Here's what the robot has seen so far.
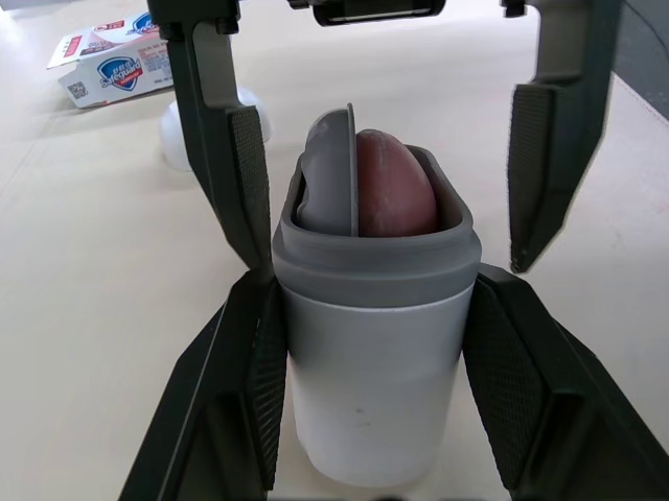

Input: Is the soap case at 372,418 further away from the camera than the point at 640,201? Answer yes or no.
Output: No.
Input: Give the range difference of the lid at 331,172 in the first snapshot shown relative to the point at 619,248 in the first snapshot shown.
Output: -8.5 centimetres.
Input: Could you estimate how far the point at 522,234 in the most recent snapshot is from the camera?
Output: 9.4 centimetres.
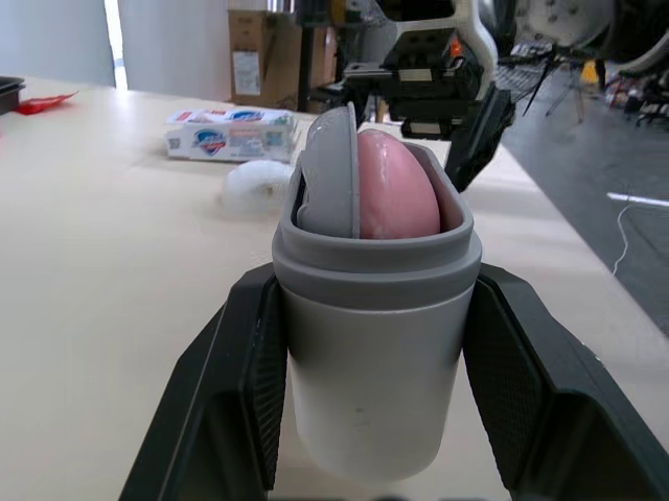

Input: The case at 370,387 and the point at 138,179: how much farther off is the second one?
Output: 28.3 centimetres.
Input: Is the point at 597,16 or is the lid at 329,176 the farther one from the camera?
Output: The point at 597,16.
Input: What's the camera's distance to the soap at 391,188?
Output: 7.9 centimetres.
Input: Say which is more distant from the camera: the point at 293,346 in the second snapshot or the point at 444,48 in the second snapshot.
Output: The point at 444,48 in the second snapshot.
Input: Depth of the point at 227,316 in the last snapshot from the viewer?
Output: 7.0 centimetres.
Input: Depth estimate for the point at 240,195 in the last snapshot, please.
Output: 31.0 centimetres.
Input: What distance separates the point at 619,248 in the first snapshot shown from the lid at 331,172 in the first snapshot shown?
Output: 14.5 centimetres.
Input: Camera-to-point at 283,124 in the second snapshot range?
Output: 39.9 centimetres.
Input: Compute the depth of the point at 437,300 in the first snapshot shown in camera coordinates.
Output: 7.4 centimetres.
